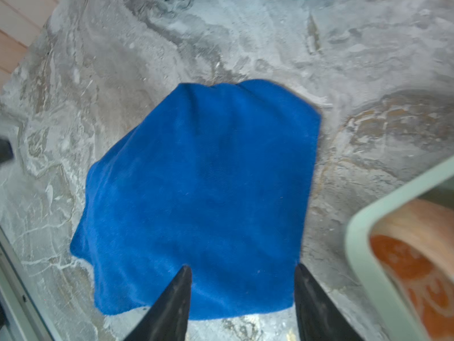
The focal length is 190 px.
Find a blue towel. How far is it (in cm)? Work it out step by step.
Location: (196, 191)
Endpoints: (86, 181), (304, 216)
Apparent size = √((304 − 86)² + (216 − 181)²) = 221 px
Actual size ≈ 21.5 cm
Distance = focal length × actual size / apparent size = 190 × 21.5 / 221 = 18.5 cm
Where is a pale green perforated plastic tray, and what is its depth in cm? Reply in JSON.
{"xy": [452, 175], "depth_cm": 15.0}
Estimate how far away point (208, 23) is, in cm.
25.8
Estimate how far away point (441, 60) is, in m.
0.17
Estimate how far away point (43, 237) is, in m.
0.26
